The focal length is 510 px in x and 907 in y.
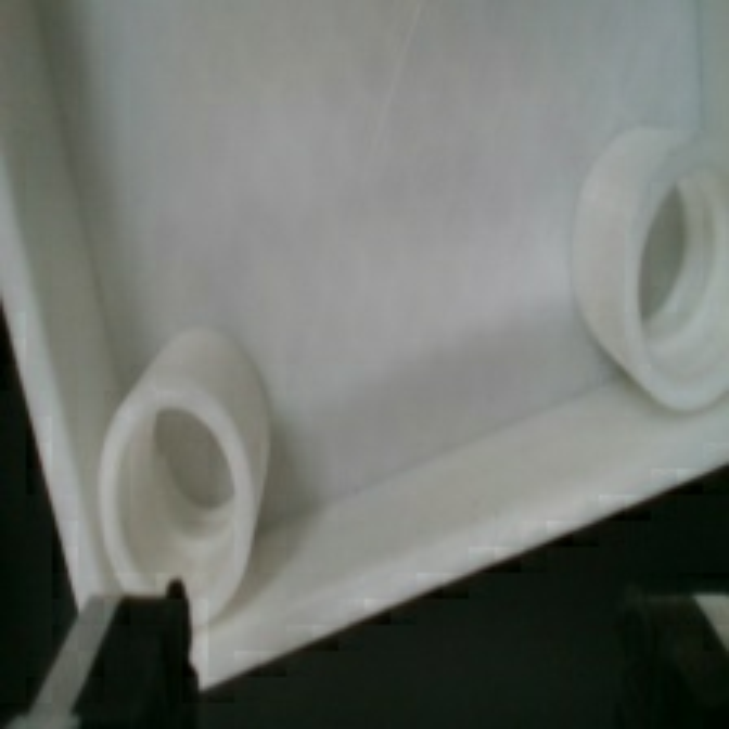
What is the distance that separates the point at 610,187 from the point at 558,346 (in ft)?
0.087

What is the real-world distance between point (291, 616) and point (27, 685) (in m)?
0.088

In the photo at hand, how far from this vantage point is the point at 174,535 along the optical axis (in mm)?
124

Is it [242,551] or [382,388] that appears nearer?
[242,551]

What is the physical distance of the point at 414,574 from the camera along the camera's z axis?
0.113m

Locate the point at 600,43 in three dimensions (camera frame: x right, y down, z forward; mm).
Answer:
(56, -43, 126)

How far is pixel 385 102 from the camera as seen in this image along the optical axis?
126 mm

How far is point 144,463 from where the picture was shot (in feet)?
0.405

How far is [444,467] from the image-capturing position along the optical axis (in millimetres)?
135

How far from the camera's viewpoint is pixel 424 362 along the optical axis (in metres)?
0.135

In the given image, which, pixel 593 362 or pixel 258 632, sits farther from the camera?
pixel 593 362

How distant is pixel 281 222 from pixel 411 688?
8.4 centimetres

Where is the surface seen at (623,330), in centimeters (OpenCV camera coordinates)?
(5.4, -0.3, 11.0)

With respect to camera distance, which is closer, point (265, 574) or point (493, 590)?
point (265, 574)

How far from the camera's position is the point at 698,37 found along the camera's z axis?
0.414 feet

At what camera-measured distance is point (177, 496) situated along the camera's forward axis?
0.434 feet

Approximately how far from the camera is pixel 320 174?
0.127 metres

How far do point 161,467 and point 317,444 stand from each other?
40 mm

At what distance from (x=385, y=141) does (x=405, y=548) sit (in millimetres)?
56

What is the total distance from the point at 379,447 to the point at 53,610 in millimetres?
94

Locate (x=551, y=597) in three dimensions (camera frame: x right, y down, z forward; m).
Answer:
(0.052, 0.038, 0.148)
